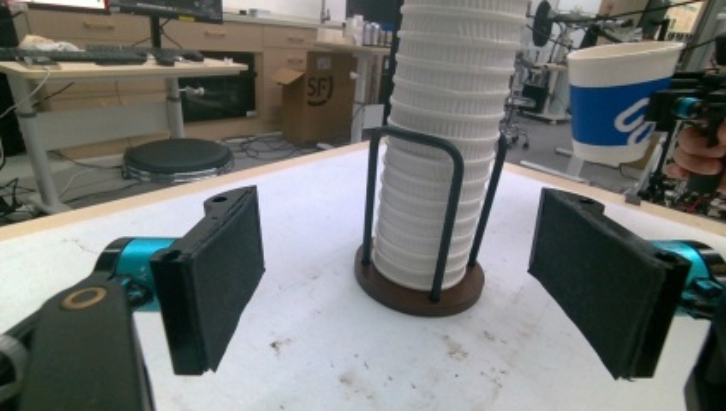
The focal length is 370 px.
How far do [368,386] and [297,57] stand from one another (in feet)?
9.793

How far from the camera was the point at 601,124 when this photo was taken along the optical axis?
0.314 meters

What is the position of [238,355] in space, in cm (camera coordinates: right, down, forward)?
(-7.4, 9.1, 22.2)

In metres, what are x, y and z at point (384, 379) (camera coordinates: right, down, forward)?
(0.013, 0.103, 0.216)

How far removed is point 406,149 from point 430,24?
75 millimetres

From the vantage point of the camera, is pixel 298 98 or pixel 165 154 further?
pixel 298 98

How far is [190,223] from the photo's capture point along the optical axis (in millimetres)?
359

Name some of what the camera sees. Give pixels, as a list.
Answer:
- dark wire holder (418, 257)

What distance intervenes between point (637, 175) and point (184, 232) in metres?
3.499

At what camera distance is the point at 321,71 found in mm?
2517

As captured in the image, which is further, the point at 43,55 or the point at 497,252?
the point at 43,55

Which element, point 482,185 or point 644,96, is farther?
point 644,96

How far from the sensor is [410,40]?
0.740 feet

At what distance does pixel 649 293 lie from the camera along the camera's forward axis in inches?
2.56

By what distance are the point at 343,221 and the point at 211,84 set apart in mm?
2472

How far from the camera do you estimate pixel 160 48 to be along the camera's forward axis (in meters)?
1.629

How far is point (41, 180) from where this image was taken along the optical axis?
1438mm

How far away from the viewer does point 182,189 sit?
42.8cm
